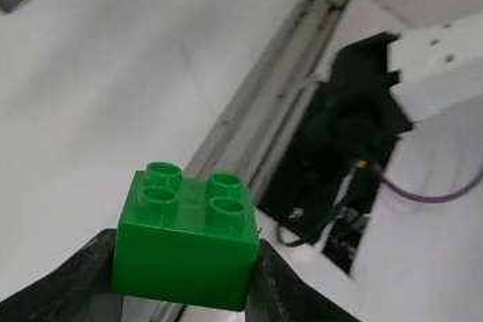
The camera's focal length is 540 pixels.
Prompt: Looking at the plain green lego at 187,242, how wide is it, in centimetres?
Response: ~3.1 centimetres

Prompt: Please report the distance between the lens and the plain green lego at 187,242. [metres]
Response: ~0.120 metres

